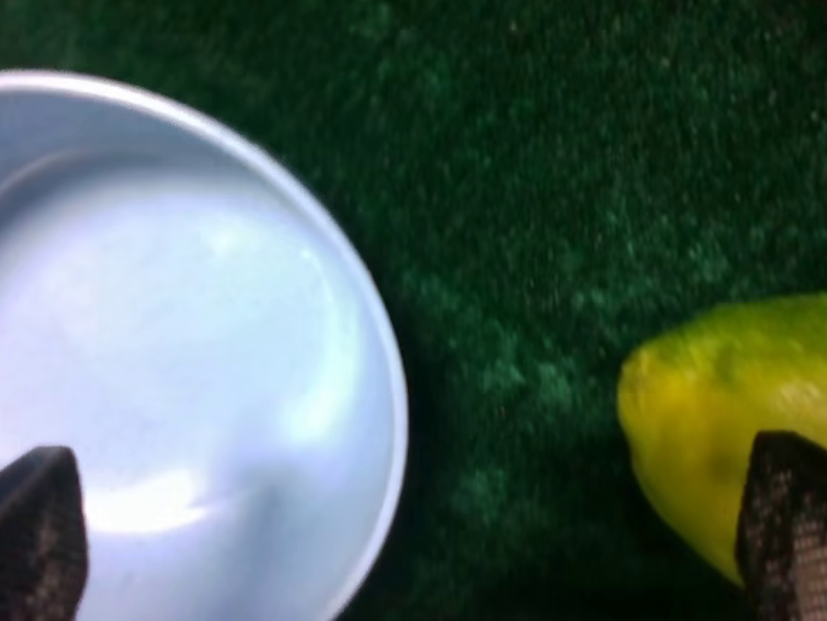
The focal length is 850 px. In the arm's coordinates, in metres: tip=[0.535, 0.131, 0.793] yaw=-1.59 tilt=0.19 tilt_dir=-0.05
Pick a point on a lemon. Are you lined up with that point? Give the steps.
Lemon: pixel (746, 368)
Going straight down, the gripper lands at: (405, 432)
Offset right in the image ≈ 0.062 m
Offset up in the image ≈ 0.008 m
Image right, in the arm's axes = (cos(yaw), sin(yaw)) = (cos(-1.59), sin(-1.59)) = (-0.019, -1.000)
Image up, in the arm's axes = (-sin(yaw), cos(yaw)) = (1.000, -0.019)
Move = offset right · image right + offset up · image up = 0.062 · (-0.019, -1.000) + 0.008 · (1.000, -0.019) = (0.007, -0.062) m
Goal = tip + move = (0.535, 0.131) + (0.007, -0.062) = (0.542, 0.069) m
Length of the move = √(0.007² + (-0.062)²) = 0.062 m
Lined up (within 0.02 m)? 0.062 ≥ 0.02, so no
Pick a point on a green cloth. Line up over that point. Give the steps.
Green cloth: pixel (567, 141)
Going straight down, the gripper lands at: (405, 432)
Offset right in the image ≈ 0.037 m
Offset up in the image ≈ 0.047 m
Image right, in the arm's axes = (cos(yaw), sin(yaw)) = (cos(-1.59), sin(-1.59)) = (-0.019, -1.000)
Image up, in the arm's axes = (-sin(yaw), cos(yaw)) = (1.000, -0.019)
Move = offset right · image right + offset up · image up = 0.037 · (-0.019, -1.000) + 0.047 · (1.000, -0.019) = (0.046, -0.038) m
Goal = tip + move = (0.535, 0.131) + (0.046, -0.038) = (0.581, 0.093) m
Length of the move = √(0.046² + (-0.038)²) = 0.060 m
Lined up before moving (within 0.02 m)? 0.060 ≥ 0.02, so no
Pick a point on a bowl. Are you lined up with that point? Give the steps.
Bowl: pixel (149, 304)
Going straight down, the gripper lands at: (405, 432)
Offset right in the image ≈ -0.053 m
Offset up in the image ≈ 0.013 m
Image right, in the arm's axes = (cos(yaw), sin(yaw)) = (cos(-1.59), sin(-1.59)) = (-0.019, -1.000)
Image up, in the arm's axes = (-sin(yaw), cos(yaw)) = (1.000, -0.019)
Move = offset right · image right + offset up · image up = -0.053 · (-0.019, -1.000) + 0.013 · (1.000, -0.019) = (0.014, 0.053) m
Goal = tip + move = (0.535, 0.131) + (0.014, 0.053) = (0.549, 0.184) m
Length of the move = √(0.014² + 0.053²) = 0.055 m
Lined up (within 0.02 m)? 0.055 ≥ 0.02, so no
